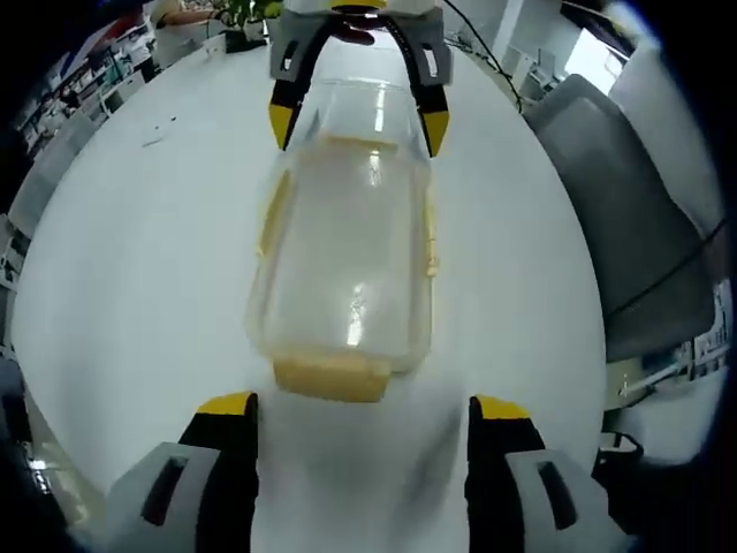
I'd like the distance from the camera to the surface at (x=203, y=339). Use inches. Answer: 5.3 in
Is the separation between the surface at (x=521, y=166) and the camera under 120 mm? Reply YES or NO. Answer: NO
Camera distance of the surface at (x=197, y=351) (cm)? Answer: 13.0 cm
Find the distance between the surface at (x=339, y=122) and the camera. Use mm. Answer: 216 mm
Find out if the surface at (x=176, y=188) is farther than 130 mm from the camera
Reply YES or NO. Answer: YES
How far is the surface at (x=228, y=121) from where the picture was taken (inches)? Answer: 8.5 in
